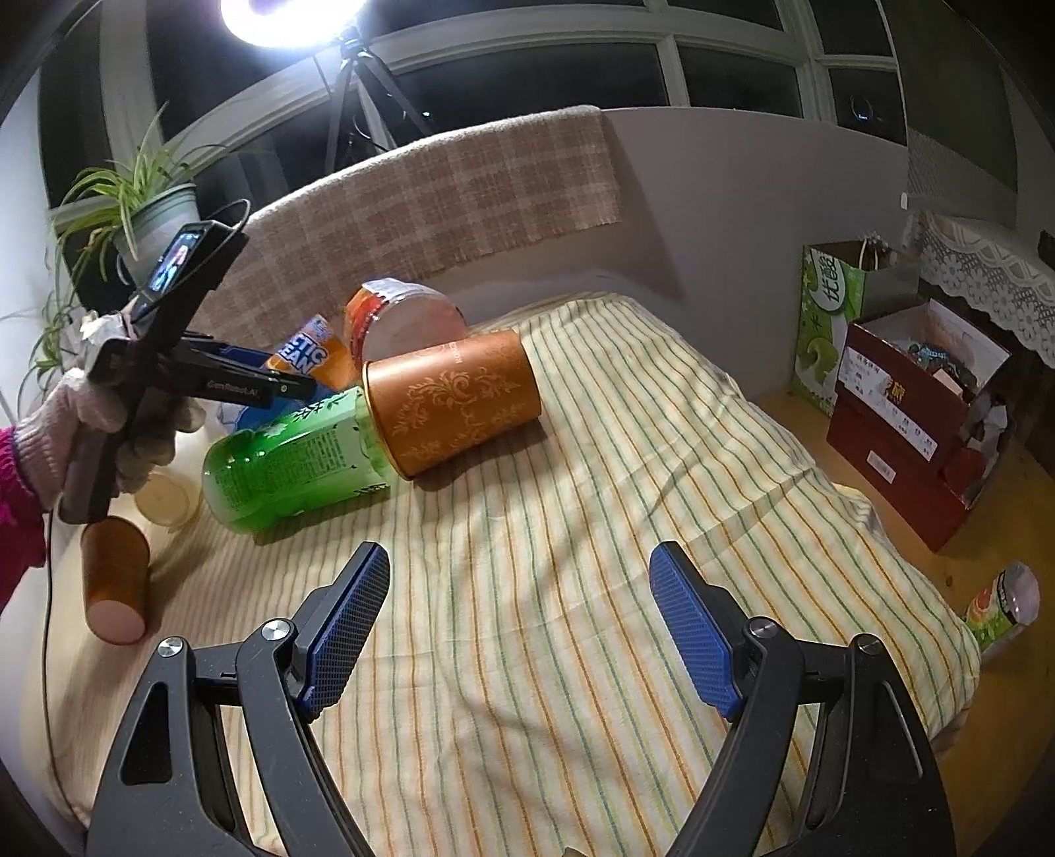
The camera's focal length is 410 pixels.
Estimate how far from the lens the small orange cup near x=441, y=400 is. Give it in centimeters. 19.5
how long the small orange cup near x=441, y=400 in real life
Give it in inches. 3.3
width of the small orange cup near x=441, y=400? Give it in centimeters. 5.5
